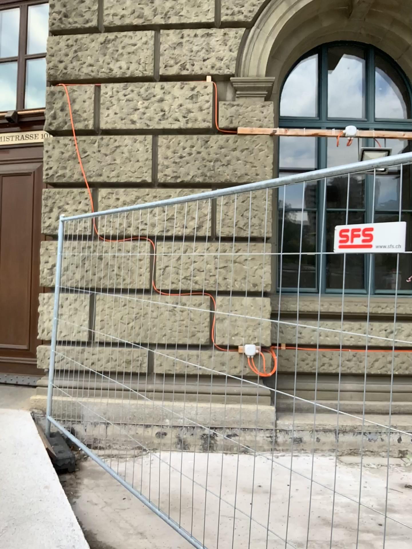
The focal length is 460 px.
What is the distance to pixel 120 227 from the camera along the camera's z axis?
4.22m

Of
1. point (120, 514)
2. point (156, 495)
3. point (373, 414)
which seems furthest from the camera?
point (373, 414)

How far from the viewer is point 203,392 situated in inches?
166

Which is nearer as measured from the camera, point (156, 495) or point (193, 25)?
point (156, 495)

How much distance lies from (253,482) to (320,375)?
1399mm

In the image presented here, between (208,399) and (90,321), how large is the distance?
4.33ft

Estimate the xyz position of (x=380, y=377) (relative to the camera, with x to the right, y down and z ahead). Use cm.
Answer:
(168, 102, 447)

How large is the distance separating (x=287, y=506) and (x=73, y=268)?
2719 mm

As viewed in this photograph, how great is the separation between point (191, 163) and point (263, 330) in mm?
1716

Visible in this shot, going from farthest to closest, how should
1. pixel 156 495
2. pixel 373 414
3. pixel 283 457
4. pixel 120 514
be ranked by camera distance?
pixel 373 414, pixel 283 457, pixel 156 495, pixel 120 514

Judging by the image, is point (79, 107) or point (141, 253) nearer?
point (141, 253)

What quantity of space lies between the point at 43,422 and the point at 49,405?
7.0 inches

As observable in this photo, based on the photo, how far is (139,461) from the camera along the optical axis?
391 centimetres

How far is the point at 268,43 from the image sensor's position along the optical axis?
4305 millimetres

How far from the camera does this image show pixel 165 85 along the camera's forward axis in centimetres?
439

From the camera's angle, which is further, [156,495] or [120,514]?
[156,495]

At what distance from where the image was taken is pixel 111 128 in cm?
444

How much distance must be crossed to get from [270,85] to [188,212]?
142 cm

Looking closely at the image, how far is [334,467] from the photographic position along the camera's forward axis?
3787 mm

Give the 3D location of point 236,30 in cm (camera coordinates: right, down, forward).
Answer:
(28, -231, 436)

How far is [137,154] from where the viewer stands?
439 centimetres

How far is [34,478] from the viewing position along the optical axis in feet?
9.96

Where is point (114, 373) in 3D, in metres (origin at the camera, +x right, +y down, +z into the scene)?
(-0.88, 0.95, 4.34)
